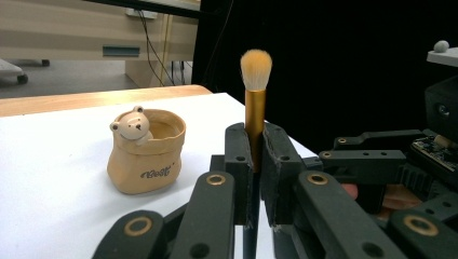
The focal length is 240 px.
The real-world distance between the bear pot at (145,157) and the makeup brush at (255,101) is approximately 18.0 centimetres.
The width of the bear pot is 7.3 centimetres.
Comparing the makeup brush and the bear pot, the more distant object is the bear pot.
